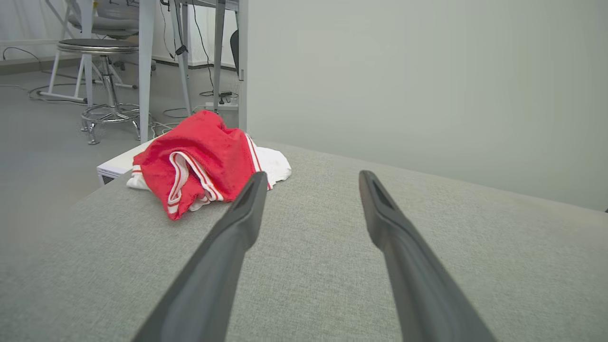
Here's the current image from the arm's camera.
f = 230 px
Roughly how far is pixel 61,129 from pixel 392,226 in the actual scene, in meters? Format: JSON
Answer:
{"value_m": 1.721}
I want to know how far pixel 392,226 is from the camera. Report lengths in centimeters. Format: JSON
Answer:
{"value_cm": 7.5}
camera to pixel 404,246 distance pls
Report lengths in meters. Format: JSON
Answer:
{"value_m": 0.068}
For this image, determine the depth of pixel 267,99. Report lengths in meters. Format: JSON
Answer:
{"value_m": 0.737}
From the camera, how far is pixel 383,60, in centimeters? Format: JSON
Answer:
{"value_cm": 59.8}
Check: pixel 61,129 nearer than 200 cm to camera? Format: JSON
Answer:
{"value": true}
